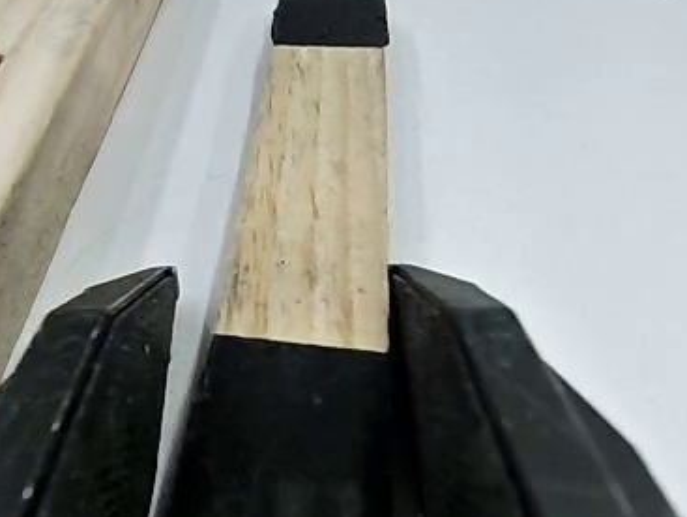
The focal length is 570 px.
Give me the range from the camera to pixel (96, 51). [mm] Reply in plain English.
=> Pixel (96, 51) appears at a camera distance of 111 mm.
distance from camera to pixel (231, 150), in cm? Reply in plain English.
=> The z-distance from the camera to pixel (231, 150) is 11.9 cm.
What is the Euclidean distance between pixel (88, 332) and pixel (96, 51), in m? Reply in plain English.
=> The direct distance between pixel (88, 332) and pixel (96, 51) works out to 0.070 m.
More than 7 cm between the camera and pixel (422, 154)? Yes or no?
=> Yes
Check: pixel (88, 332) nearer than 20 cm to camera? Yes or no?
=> Yes
